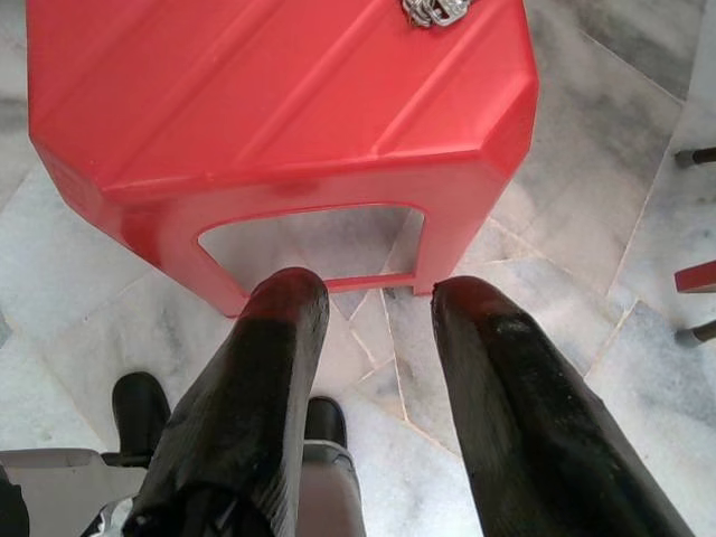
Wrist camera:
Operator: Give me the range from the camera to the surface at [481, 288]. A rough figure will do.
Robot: That's 138mm.
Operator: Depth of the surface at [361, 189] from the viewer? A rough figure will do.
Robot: Roughly 255mm.
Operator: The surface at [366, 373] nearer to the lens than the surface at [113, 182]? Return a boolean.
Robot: false
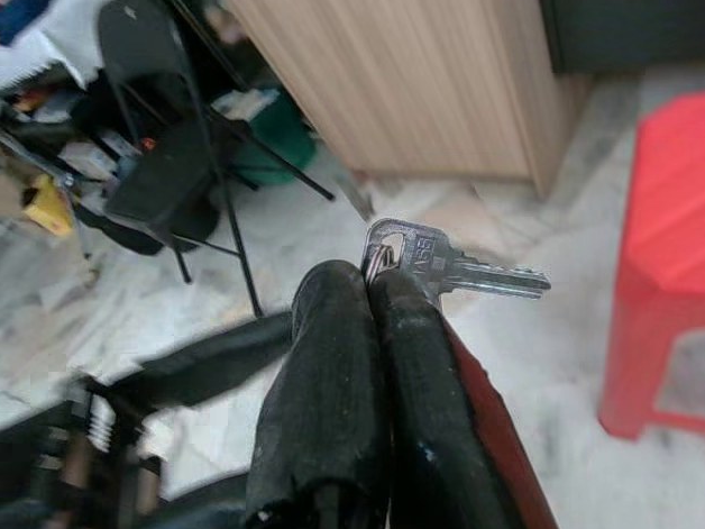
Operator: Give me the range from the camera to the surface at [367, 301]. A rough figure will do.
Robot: That's 81mm.
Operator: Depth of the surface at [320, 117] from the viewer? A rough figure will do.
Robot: Roughly 1225mm.
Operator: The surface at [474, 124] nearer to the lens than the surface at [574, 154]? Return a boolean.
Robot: true
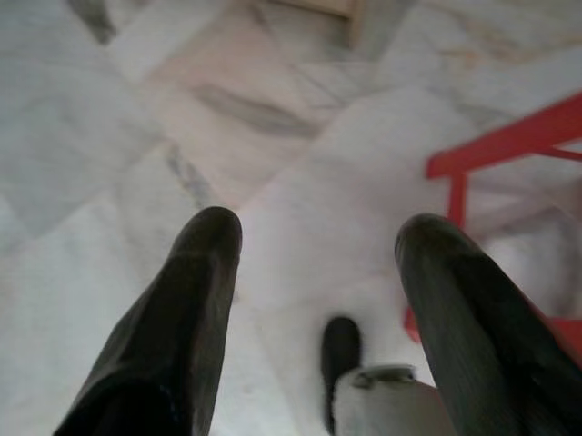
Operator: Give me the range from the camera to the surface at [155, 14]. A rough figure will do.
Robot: That's 828mm.
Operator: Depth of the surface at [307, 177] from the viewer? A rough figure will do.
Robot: Roughly 701mm.
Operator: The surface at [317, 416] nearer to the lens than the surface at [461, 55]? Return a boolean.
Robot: true
